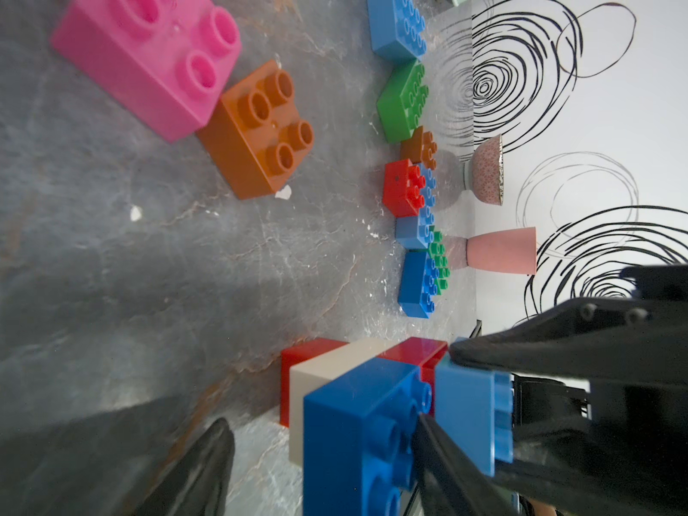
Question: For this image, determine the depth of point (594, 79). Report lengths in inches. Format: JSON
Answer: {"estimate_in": 24.0}

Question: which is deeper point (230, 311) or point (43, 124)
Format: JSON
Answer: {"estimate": "point (230, 311)"}

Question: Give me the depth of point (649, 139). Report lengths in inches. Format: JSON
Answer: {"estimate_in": 22.7}

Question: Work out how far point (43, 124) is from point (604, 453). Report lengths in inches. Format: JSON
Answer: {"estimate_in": 8.3}

